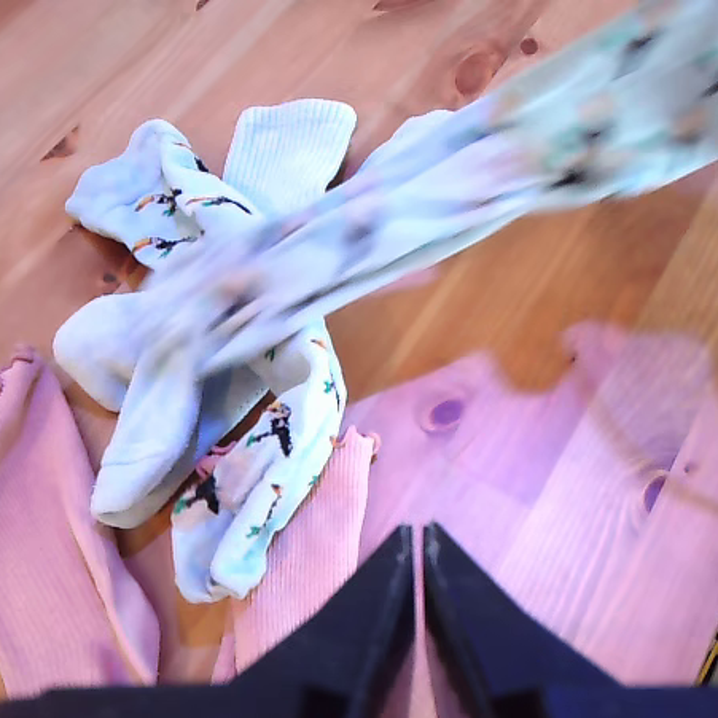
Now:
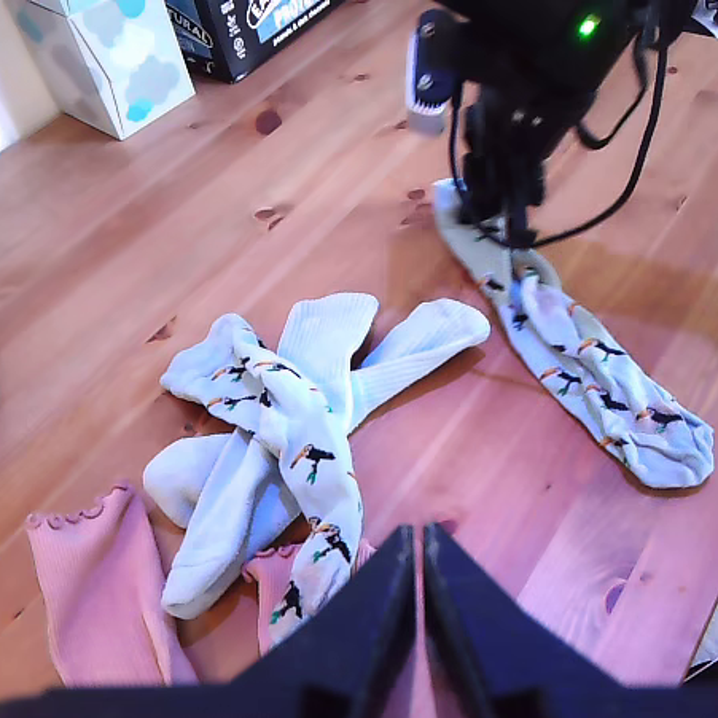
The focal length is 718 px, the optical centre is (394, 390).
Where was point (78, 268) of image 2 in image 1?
out of view
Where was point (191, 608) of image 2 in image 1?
[132, 515]
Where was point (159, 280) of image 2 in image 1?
[52, 75]
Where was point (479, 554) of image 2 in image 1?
[493, 442]
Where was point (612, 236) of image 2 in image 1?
hidden
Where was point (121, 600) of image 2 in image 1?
[39, 505]
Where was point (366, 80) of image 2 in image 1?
out of view
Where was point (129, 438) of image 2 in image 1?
[29, 291]
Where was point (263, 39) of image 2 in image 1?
out of view
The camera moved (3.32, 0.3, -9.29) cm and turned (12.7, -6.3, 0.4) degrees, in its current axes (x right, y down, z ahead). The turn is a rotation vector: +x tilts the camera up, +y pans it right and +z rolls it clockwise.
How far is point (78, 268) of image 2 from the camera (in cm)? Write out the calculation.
In image 1: out of view, so can't triangulate
Estimated depth ≈ 59.3 cm
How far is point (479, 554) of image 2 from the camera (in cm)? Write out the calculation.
In image 1: (493, 442)
Lens distortion: small
With the camera's turn undone = (493, 442) rotated by (-12.7, 6.3, -0.4) degrees = (582, 610)
Parallax in x = 582 - 479 = 103 px
Pixels from centre = 582 - 394 = 188 px
Depth = (focal length * move right - pixels from centre * move ahead) / parallax = (718 * 3.32 - 188 * (-9.29)) / 103 = (2383.76 - (-1746.52)) / 103 = 4130.28 / 103 = 40.1 cm
